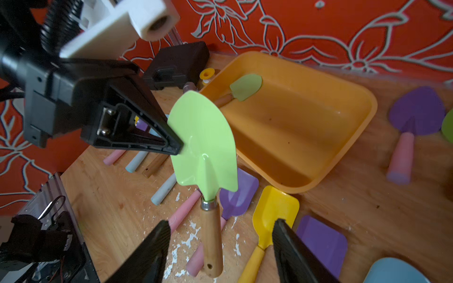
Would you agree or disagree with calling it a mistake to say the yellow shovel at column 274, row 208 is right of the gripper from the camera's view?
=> Disagree.
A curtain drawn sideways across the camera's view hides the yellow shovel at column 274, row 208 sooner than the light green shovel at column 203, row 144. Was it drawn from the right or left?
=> Right.
